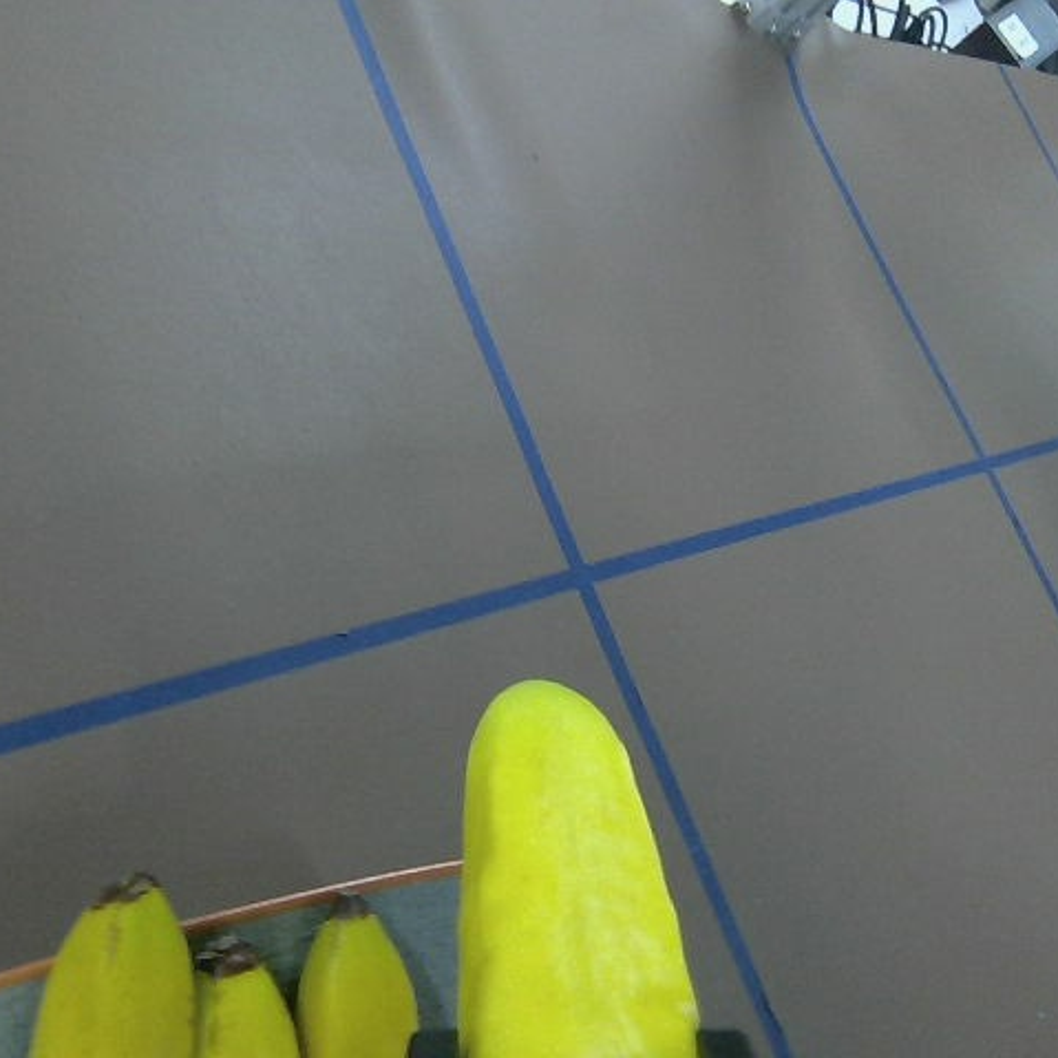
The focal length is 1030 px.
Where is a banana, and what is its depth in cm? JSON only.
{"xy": [566, 926], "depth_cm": 16.5}
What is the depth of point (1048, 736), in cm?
62.6
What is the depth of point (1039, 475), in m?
0.751
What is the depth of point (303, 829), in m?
0.395
